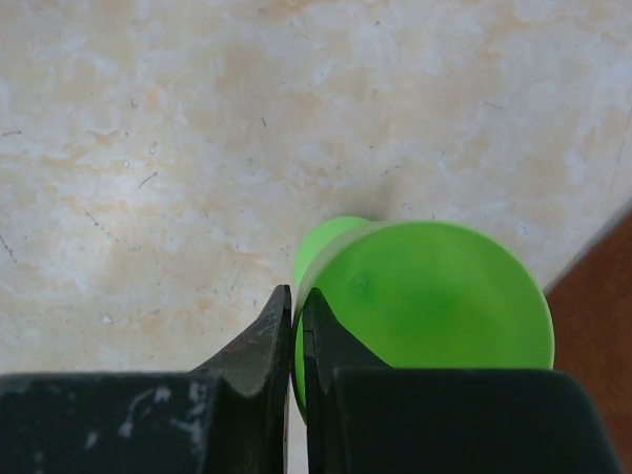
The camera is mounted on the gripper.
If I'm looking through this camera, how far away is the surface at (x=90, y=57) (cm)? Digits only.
32.0
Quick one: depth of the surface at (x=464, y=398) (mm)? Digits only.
33
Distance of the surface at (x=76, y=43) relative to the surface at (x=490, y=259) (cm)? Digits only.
34.4
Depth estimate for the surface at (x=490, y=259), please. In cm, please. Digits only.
15.7
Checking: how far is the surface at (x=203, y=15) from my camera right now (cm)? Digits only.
31.2
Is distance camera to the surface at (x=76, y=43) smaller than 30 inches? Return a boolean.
true
